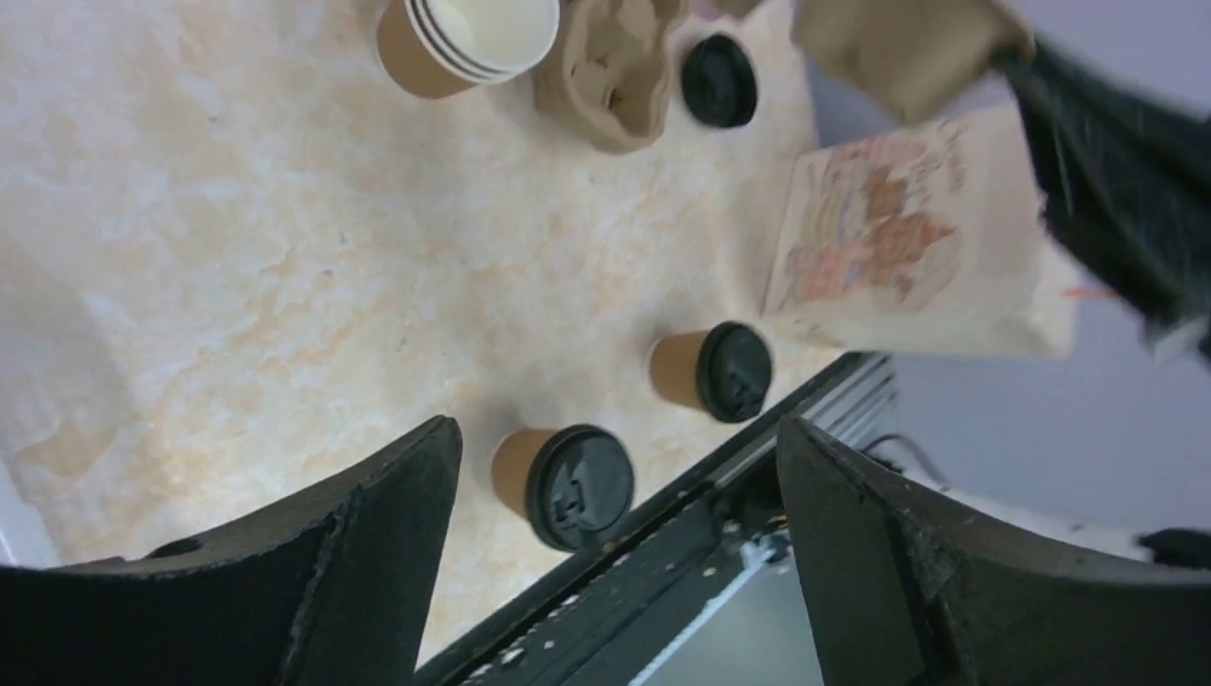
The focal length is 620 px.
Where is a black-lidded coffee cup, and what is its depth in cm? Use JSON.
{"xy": [709, 365], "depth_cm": 51.5}
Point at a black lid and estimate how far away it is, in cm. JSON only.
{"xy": [581, 475], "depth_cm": 42.7}
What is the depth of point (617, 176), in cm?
56.7
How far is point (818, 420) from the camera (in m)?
0.788
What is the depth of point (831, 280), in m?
0.661
